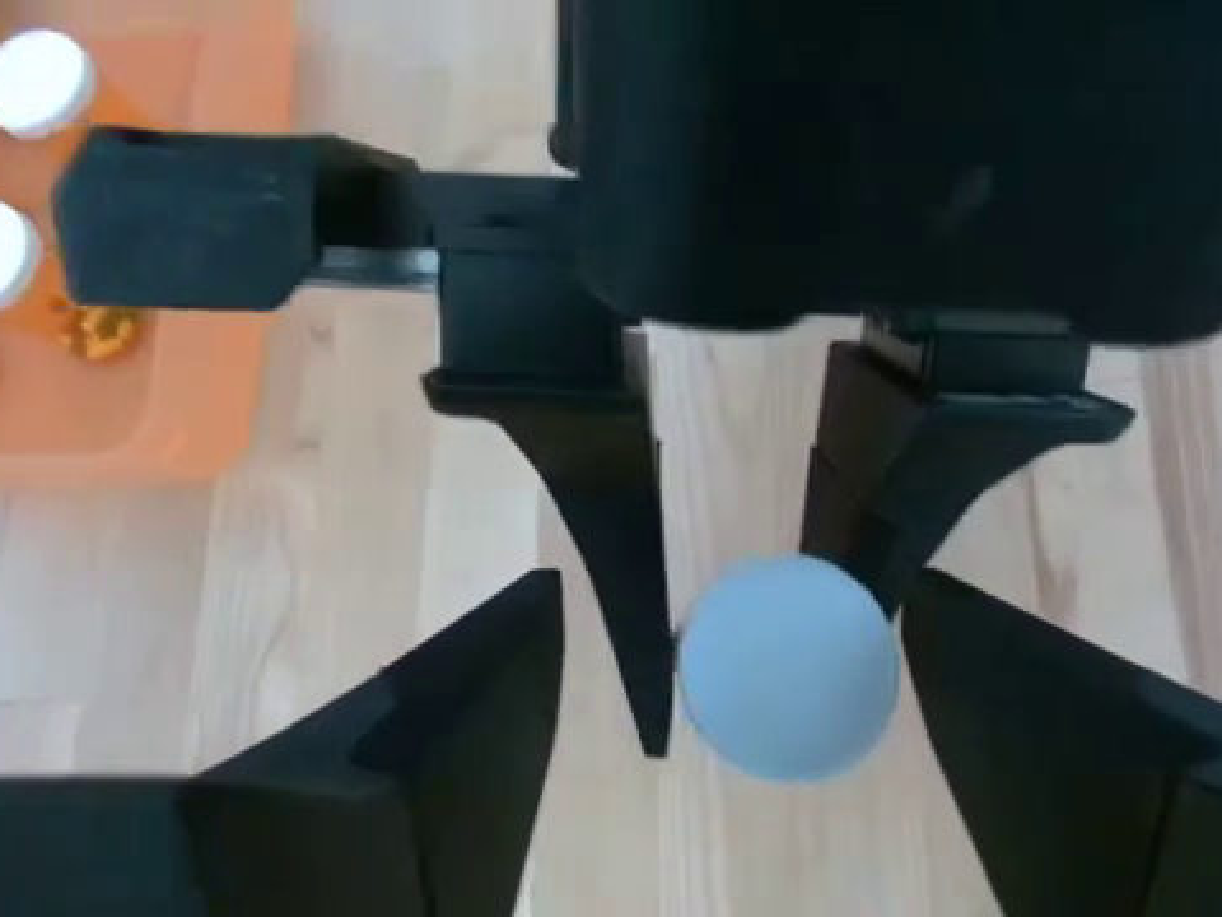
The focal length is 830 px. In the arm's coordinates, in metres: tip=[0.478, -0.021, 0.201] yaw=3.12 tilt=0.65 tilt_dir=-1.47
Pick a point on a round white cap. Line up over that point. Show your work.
Round white cap: at (790, 658)
Going straight down, the gripper lands at: (739, 609)
Offset right in the image ~ 0.006 m
Offset up in the image ~ -0.007 m
Image right, in the arm's axes = (cos(yaw), sin(yaw)) = (cos(3.12), sin(3.12)) = (-1.000, 0.022)
Image up, in the arm's axes = (-sin(yaw), cos(yaw)) = (-0.022, -1.000)
Move = offset right * image right + offset up * image up = 0.006 * (-1.000, 0.022) + (-0.007) * (-0.022, -1.000) = (-0.006, 0.007) m
New position = tip + move = (0.478, -0.021) + (-0.006, 0.007) = (0.472, -0.014) m
Distance to move = sqrt((-0.006)**2 + 0.007**2) = 0.009 m
Lined up already (within 0.02 m)? 0.009 < 0.02, so yes
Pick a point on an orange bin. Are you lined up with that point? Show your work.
Orange bin: at (179, 406)
Going straight down, the gripper lands at: (739, 609)
Offset right in the image ~ -0.202 m
Offset up in the image ~ 0.094 m
Image right, in the arm's axes = (cos(yaw), sin(yaw)) = (cos(3.12), sin(3.12)) = (-1.000, 0.022)
Image up, in the arm's axes = (-sin(yaw), cos(yaw)) = (-0.022, -1.000)
Move = offset right * image right + offset up * image up = -0.202 * (-1.000, 0.022) + 0.094 * (-0.022, -1.000) = (0.200, -0.098) m
New position = tip + move = (0.478, -0.021) + (0.200, -0.098) = (0.678, -0.119) m
Distance to move = sqrt(0.200**2 + (-0.098)**2) = 0.223 m
Lined up (within 0.02 m)? 0.223 >= 0.02, so no
